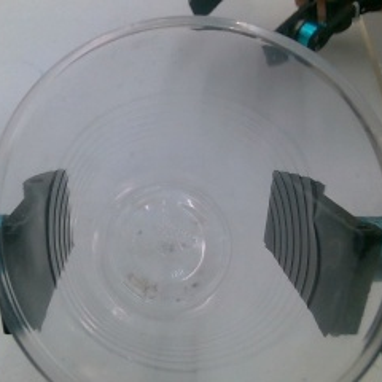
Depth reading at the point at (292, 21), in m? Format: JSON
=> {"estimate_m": 0.232}
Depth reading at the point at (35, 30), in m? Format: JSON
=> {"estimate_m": 0.358}
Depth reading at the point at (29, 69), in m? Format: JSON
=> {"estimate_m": 0.325}
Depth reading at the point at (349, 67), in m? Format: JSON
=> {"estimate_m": 0.330}
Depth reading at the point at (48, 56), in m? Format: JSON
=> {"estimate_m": 0.335}
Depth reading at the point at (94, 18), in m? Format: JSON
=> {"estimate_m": 0.370}
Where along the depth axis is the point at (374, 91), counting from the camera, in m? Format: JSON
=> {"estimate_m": 0.315}
